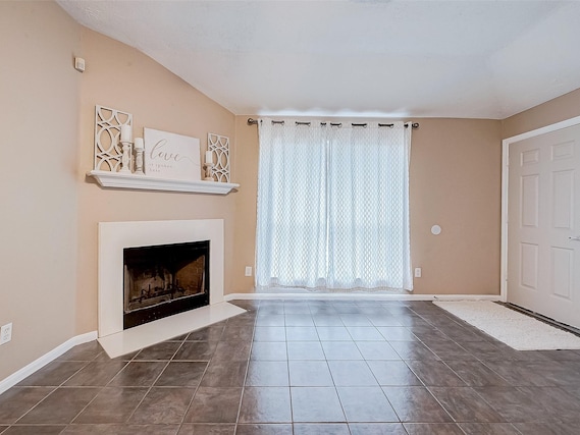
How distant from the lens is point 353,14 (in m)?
1.98

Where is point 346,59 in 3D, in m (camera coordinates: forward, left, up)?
(2.51, -0.50, 1.41)

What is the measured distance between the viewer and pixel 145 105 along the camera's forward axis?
102 inches

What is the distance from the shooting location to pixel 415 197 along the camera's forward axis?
139 inches

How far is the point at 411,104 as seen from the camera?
319cm

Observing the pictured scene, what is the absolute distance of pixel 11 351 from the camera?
174cm

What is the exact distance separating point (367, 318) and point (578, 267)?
78.8 inches

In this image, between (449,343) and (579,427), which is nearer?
(579,427)

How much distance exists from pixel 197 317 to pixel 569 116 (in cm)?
413

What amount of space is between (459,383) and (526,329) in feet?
4.62

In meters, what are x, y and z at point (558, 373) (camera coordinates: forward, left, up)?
(1.90, -1.83, -1.06)

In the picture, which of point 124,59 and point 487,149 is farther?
point 487,149

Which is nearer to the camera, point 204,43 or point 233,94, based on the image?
point 204,43

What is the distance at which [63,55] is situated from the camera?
6.78 ft

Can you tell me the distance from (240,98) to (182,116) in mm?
660

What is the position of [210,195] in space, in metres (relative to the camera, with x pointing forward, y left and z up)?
(3.19, 0.89, 0.25)

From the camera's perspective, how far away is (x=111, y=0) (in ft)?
6.34

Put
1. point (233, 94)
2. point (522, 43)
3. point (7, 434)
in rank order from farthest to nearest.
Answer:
1. point (233, 94)
2. point (522, 43)
3. point (7, 434)

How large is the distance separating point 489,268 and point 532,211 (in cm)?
85

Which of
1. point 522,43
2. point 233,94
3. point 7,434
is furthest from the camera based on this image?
point 233,94

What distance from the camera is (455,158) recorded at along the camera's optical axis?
352 centimetres

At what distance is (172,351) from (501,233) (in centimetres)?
386

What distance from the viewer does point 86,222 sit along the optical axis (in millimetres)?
2266
